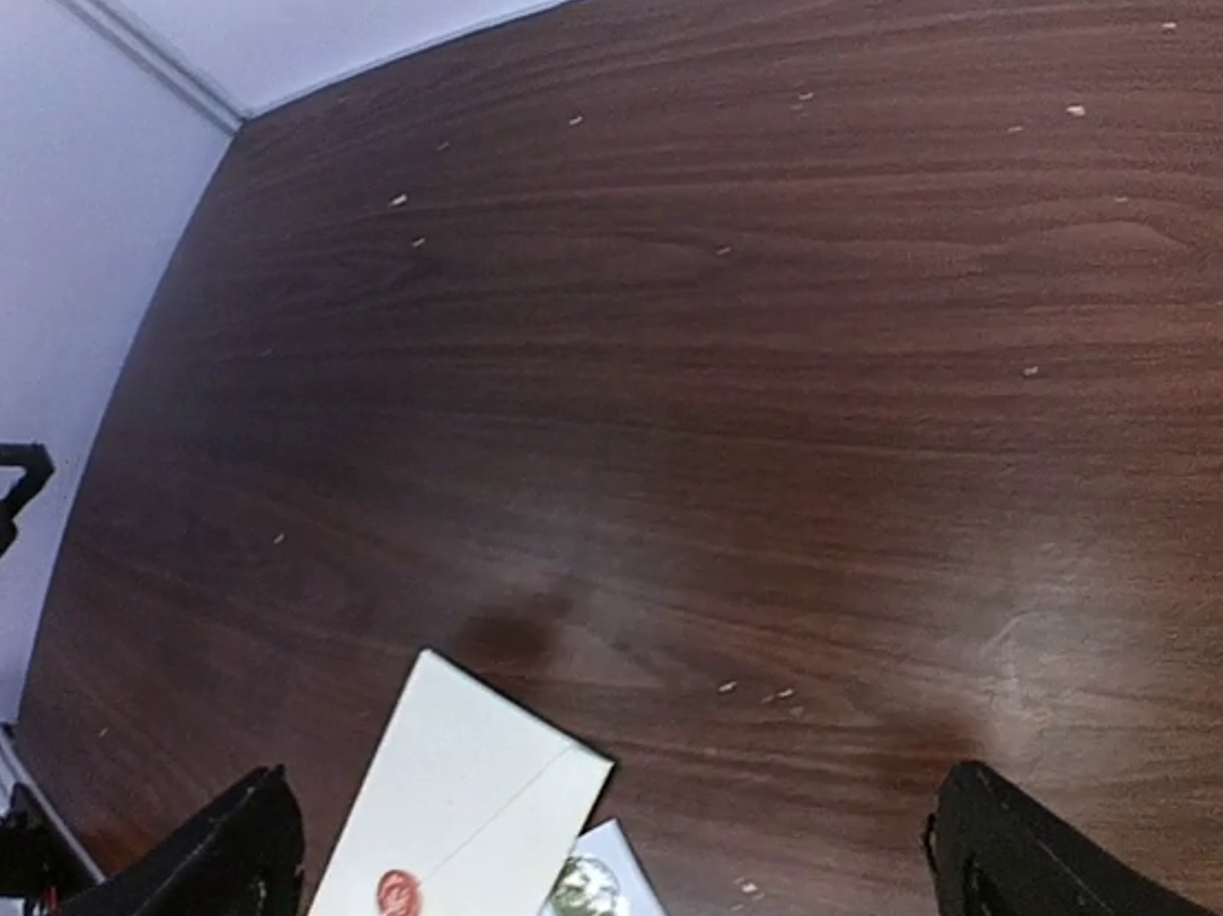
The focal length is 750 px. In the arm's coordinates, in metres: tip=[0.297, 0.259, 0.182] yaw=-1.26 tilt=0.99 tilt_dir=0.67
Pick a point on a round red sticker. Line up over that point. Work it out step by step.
Round red sticker: at (398, 897)
Going straight down, the gripper lands at: (860, 786)
Error right in the picture ≈ -0.205 m
Error up in the picture ≈ -0.051 m
Picture right, in the arm's axes = (cos(yaw), sin(yaw)) = (cos(-1.26), sin(-1.26)) = (0.306, -0.952)
Picture up, in the arm's axes = (-sin(yaw), cos(yaw)) = (0.952, 0.306)
Move = error right * picture right + error up * picture up = -0.205 * (0.306, -0.952) + (-0.051) * (0.952, 0.306) = (-0.111, 0.180) m
Target = tip + move = (0.297, 0.259) + (-0.111, 0.180) = (0.186, 0.439) m
Length of the move = sqrt((-0.111)^2 + 0.180^2) = 0.211 m
Lined up before the move (within 0.02 m)? 0.211 >= 0.02, so no
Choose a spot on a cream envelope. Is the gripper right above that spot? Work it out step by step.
Cream envelope: at (475, 797)
Going straight down, the gripper lands at: (860, 786)
Error right in the picture ≈ -0.159 m
Error up in the picture ≈ 0.001 m
Picture right, in the arm's axes = (cos(yaw), sin(yaw)) = (cos(-1.26), sin(-1.26)) = (0.306, -0.952)
Picture up, in the arm's axes = (-sin(yaw), cos(yaw)) = (0.952, 0.306)
Move = error right * picture right + error up * picture up = -0.159 * (0.306, -0.952) + 0.001 * (0.952, 0.306) = (-0.048, 0.152) m
Target = tip + move = (0.297, 0.259) + (-0.048, 0.152) = (0.249, 0.411) m
Length of the move = sqrt((-0.048)^2 + 0.152^2) = 0.159 m
Lined up (within 0.02 m)? 0.159 >= 0.02, so no
